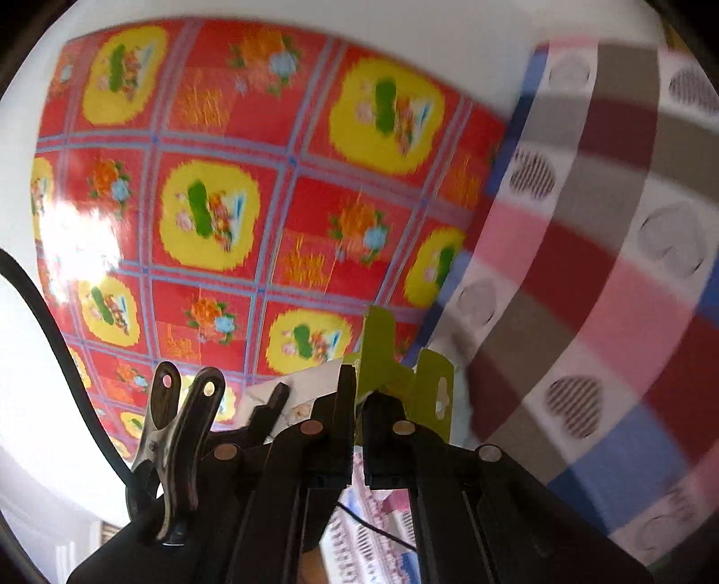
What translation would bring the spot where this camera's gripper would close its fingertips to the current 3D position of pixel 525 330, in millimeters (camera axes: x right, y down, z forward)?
(149, -11, 90)

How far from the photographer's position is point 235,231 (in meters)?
0.269

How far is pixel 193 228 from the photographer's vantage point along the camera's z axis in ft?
0.831

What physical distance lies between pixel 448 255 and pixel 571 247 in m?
0.179

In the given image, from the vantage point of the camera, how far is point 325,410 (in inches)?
3.52

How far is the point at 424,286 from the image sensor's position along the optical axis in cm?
36.5

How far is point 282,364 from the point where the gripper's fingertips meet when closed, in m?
0.288

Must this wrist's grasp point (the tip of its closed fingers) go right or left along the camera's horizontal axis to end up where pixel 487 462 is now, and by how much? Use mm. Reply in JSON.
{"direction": "right", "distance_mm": 33}

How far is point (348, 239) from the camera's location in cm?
30.7

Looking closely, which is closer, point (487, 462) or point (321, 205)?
point (487, 462)

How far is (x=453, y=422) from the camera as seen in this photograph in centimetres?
28.2

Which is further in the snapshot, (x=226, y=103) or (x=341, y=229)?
(x=341, y=229)

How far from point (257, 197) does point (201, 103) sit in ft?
0.400

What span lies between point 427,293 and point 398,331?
0.232ft

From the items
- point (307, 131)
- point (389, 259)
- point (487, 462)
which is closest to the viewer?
point (487, 462)

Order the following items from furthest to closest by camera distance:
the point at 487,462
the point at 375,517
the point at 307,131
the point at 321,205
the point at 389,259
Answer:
the point at 375,517, the point at 389,259, the point at 321,205, the point at 307,131, the point at 487,462

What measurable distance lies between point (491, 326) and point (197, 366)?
1.295ft

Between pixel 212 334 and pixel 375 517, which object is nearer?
pixel 212 334

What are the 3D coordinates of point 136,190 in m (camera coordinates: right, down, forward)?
(-0.243, -0.121, 0.208)

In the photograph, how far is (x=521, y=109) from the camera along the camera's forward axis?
0.222 meters

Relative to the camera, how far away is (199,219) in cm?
25.0

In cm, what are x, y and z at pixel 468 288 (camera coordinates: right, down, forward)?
(12.4, -1.6, 30.3)

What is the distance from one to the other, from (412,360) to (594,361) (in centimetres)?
26.5

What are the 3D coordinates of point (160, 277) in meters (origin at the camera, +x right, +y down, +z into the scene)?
(-0.242, -0.029, 0.271)

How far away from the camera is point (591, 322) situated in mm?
156

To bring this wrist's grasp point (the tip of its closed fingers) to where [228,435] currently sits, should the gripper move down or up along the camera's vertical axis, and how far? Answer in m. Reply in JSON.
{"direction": "down", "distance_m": 0.052}

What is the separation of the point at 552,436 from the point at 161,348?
476 mm
